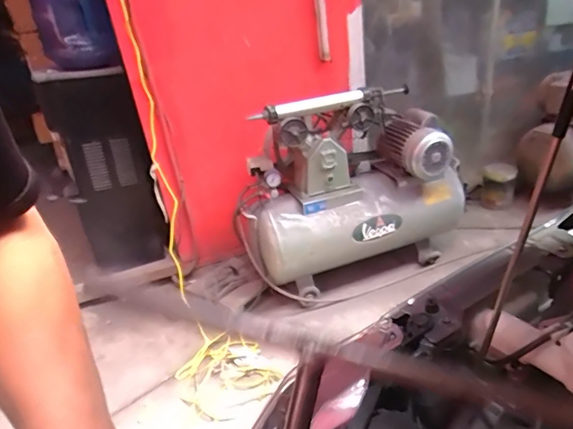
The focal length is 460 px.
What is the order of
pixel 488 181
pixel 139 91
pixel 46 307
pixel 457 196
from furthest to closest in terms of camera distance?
pixel 488 181
pixel 457 196
pixel 139 91
pixel 46 307

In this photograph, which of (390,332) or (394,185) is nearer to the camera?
(390,332)

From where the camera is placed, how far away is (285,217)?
1.60m

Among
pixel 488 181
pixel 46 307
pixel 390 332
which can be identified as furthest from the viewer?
pixel 488 181

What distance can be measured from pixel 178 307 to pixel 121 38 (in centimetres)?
98.9

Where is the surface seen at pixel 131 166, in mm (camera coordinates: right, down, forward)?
(-582, -180, 1774)

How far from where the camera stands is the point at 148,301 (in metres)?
1.91

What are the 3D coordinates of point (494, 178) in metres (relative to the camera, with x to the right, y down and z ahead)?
(0.929, -0.163, 1.990)

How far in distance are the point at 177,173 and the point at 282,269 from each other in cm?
53.9

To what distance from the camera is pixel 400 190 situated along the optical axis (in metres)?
1.67

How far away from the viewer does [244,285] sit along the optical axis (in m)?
1.80

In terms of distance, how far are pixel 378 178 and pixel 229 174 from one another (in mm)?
563

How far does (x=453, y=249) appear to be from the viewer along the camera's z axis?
6.203 feet

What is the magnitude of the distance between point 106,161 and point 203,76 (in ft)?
1.58

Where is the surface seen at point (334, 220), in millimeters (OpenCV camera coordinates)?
(174, 21, 1635)

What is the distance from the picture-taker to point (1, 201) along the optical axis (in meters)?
0.31

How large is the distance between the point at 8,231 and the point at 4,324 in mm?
68

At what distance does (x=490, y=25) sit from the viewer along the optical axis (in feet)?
6.11

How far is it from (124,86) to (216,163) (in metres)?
0.41

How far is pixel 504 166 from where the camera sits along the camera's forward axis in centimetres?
204.4

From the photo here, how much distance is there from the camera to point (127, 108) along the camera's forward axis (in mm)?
1692

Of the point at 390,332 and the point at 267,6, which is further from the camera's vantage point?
the point at 267,6

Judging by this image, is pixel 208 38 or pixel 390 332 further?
pixel 208 38
